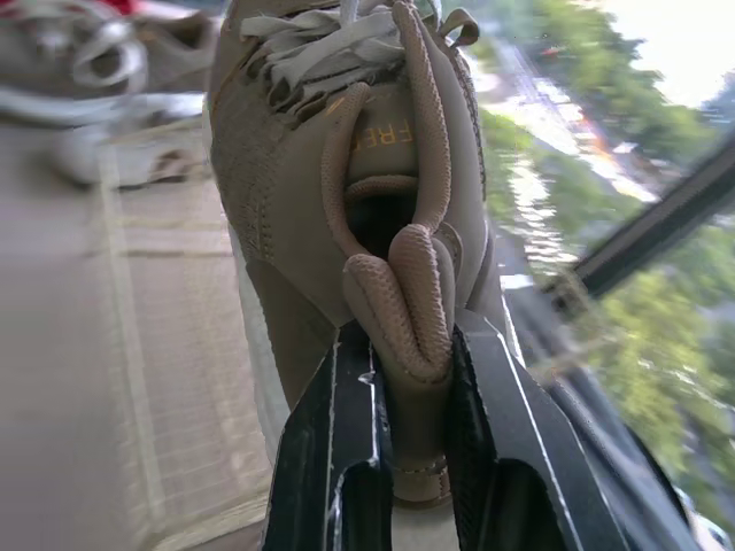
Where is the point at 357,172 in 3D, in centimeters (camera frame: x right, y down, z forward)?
(-0.3, -2.4, 10.1)

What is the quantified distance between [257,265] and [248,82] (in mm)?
60

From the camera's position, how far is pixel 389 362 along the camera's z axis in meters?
0.071

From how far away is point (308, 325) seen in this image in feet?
0.353

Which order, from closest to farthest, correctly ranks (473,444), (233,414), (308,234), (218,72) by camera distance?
1. (473,444)
2. (308,234)
3. (218,72)
4. (233,414)

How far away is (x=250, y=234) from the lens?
0.118 metres

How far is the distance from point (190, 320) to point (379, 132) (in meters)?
0.324

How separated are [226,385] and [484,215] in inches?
12.32

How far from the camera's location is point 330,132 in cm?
10.3

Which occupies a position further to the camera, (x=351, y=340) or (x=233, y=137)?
(x=233, y=137)

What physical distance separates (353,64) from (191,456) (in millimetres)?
291

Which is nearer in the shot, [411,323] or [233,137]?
[411,323]

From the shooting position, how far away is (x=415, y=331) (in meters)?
0.073

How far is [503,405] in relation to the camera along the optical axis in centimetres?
6.3

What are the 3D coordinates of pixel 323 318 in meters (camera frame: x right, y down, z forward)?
(-0.011, 0.009, 0.103)

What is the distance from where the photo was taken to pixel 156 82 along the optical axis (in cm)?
44.8

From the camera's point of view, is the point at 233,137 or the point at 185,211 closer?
the point at 233,137

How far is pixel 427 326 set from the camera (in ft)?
0.236

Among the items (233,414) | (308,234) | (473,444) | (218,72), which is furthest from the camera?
(233,414)

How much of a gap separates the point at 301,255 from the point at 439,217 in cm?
3.3

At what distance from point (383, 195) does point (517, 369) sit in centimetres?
5.1

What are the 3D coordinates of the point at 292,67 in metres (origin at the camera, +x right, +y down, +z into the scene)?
(-0.021, -0.058, 0.123)

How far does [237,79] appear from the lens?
0.462ft
